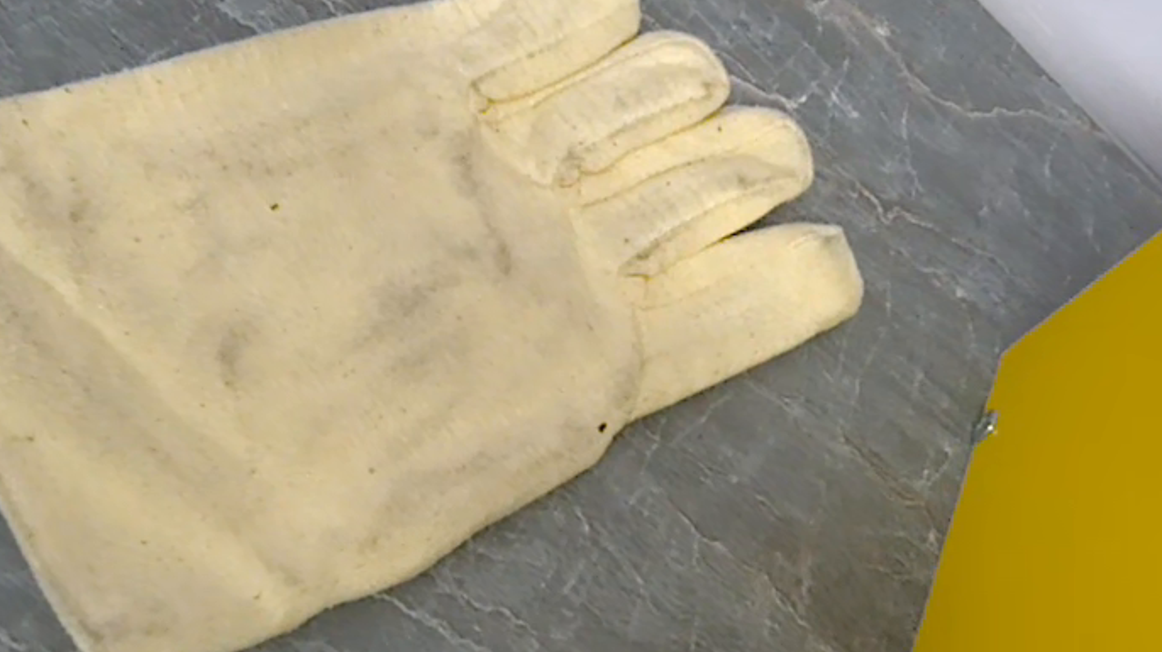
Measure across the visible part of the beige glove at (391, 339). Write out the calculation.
Actual span ≈ 13.7 cm
Edges: (259, 38), (475, 531)
Span in pixels = √((475 - 259)² + (531 - 38)²) = 538 px
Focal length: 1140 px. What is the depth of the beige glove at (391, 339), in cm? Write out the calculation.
Distance = focal length × actual span / span in pixels = 1140 × 13.7 / 538 = 29.0 cm
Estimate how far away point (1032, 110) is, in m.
0.443
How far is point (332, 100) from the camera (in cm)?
30.0
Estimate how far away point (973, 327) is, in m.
0.379
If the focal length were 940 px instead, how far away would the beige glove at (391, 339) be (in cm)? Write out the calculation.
Distance = focal length × actual span / span in pixels = 940 × 13.7 / 538 = 23.9 cm
